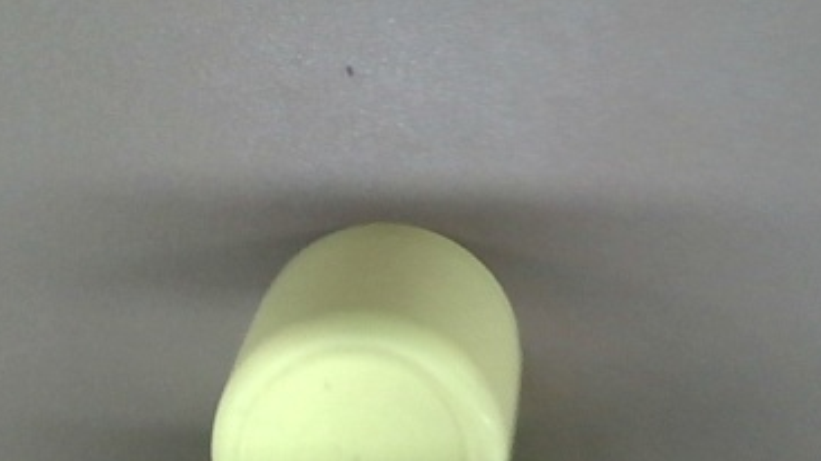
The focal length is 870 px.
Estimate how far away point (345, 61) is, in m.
0.24
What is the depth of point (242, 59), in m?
0.24
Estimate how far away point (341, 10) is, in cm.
23.7
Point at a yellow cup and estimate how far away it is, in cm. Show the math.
Location: (361, 446)
Endpoints: (235, 365), (509, 456)
Span in the image = sqrt((509 - 235)^2 + (456 - 365)^2) = 289 px
True span ≈ 5.5 cm
Depth = focal length * true span / span in the image = 870 * 5.5 / 289 = 16.6 cm
